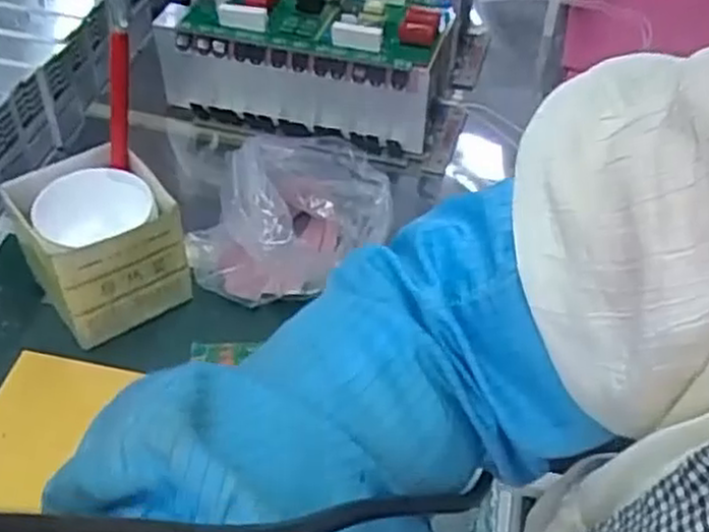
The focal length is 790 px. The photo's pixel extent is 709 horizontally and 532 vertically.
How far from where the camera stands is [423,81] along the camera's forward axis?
75.6 centimetres

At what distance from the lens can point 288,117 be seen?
0.831m

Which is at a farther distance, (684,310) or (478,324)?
(478,324)

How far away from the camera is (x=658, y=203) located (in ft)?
0.780

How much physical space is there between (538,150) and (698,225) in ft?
0.227

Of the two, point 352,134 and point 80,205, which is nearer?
point 80,205

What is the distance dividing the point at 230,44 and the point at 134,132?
15.4 cm

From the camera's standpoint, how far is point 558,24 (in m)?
1.015

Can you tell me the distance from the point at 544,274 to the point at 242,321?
1.456 ft

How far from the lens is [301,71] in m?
0.775

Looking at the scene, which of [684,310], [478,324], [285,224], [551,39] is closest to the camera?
[684,310]

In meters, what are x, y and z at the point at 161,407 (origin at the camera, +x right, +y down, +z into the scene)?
(-0.056, 0.041, 0.228)

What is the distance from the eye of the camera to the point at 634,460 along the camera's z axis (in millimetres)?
258

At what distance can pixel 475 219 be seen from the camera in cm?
29.9

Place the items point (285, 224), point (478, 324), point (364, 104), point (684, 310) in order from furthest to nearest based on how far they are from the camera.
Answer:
point (364, 104), point (285, 224), point (478, 324), point (684, 310)

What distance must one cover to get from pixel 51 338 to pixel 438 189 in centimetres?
41.4

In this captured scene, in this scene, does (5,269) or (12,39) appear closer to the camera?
(5,269)

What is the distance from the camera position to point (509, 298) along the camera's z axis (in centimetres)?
27.1

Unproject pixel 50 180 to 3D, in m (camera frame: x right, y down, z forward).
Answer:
(-0.257, -0.072, 0.661)

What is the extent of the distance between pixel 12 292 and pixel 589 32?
75.9 centimetres

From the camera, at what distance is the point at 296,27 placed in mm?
792

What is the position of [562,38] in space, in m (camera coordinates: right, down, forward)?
(0.269, -0.295, 1.018)

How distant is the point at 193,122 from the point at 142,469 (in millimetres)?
716
